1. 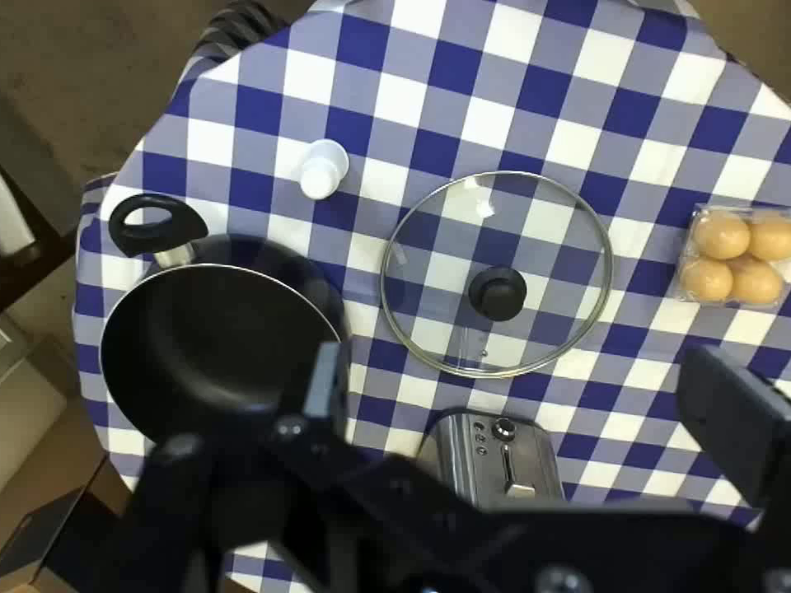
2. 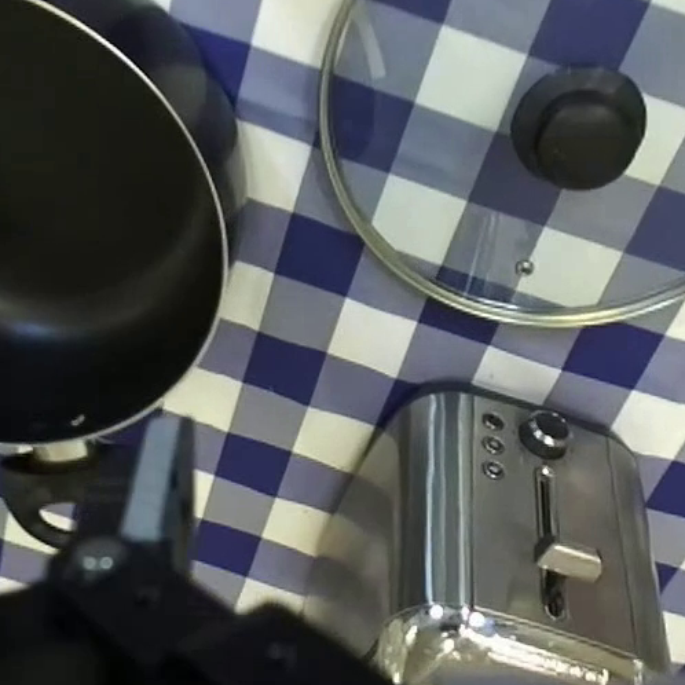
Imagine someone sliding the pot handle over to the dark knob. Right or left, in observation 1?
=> Right
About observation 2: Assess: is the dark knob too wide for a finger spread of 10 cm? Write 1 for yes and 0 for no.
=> 0
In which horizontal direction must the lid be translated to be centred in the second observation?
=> Left
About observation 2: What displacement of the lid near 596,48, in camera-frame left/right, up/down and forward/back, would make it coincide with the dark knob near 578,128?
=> 1.8 cm left, 4.5 cm down and 3.1 cm back
